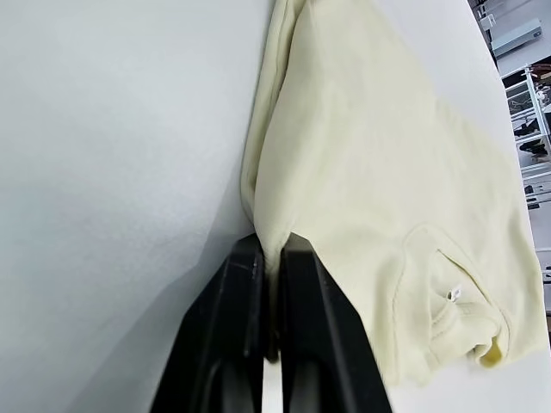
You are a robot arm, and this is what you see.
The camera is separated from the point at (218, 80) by 95 mm.
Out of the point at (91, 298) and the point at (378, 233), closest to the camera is the point at (91, 298).
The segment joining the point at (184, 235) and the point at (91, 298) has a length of 28 mm.
